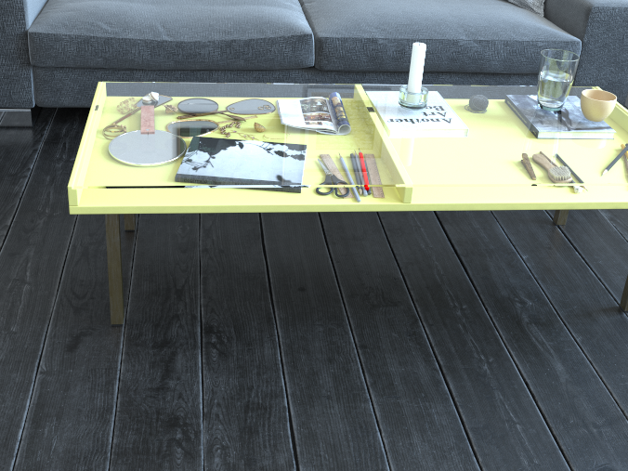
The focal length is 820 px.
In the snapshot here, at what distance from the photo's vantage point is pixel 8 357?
1.78 metres

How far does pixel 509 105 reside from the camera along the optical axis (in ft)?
38.4

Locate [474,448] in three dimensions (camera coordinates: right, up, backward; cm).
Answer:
(31, -41, -165)

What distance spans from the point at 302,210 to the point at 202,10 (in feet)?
4.61

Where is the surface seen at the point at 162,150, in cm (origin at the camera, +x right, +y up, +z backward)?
(-213, 119, -1139)

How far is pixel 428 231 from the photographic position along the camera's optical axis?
92.8 inches

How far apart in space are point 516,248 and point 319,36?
999 mm

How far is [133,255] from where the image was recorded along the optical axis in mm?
2157

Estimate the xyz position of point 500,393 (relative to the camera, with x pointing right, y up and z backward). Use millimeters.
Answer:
(396, -333, -1790)

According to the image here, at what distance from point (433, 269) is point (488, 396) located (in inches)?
18.9

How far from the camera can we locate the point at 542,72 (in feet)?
6.86

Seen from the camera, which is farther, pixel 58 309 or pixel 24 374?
pixel 58 309

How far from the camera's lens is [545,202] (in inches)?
70.4

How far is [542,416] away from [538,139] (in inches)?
399

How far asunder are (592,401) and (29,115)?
201cm

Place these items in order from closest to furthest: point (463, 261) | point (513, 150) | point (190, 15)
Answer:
point (463, 261) → point (190, 15) → point (513, 150)

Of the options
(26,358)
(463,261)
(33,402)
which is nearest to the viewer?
(33,402)

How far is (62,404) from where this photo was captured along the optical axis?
167 centimetres

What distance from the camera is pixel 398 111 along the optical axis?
11.8 m

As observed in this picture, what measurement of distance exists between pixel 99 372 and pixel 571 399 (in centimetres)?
100

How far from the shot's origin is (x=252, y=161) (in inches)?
453

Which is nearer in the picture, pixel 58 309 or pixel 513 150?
pixel 58 309

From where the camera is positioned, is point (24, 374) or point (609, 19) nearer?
point (24, 374)
